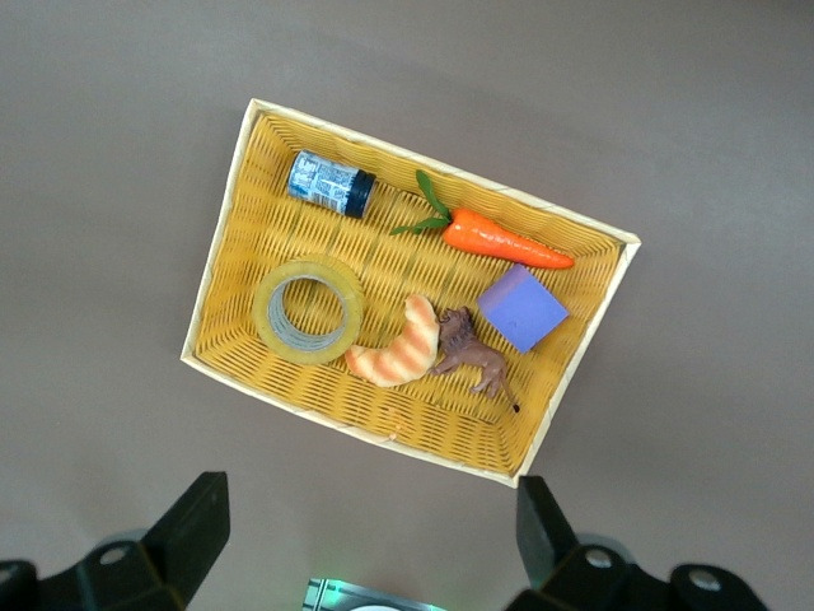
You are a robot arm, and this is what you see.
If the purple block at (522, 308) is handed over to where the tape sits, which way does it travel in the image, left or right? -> Left.
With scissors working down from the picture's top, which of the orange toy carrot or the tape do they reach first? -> The orange toy carrot.
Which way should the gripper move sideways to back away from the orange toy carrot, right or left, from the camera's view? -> Left.
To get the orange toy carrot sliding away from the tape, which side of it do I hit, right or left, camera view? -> Left.
